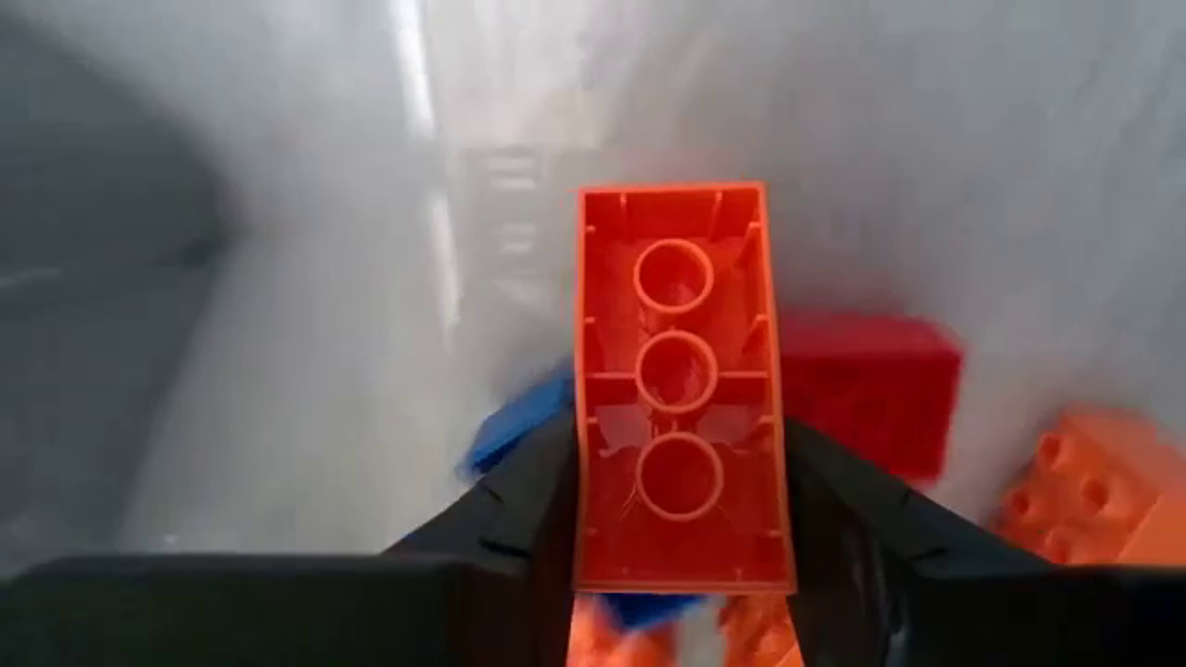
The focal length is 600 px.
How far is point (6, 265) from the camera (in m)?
0.15
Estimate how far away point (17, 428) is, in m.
0.17
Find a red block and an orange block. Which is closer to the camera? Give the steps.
Red block: pixel (871, 390), depth ≈ 11.5 cm
Orange block: pixel (677, 380), depth ≈ 9.3 cm
Depths: 9.3 < 11.5
Closer: orange block
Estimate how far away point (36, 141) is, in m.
0.14
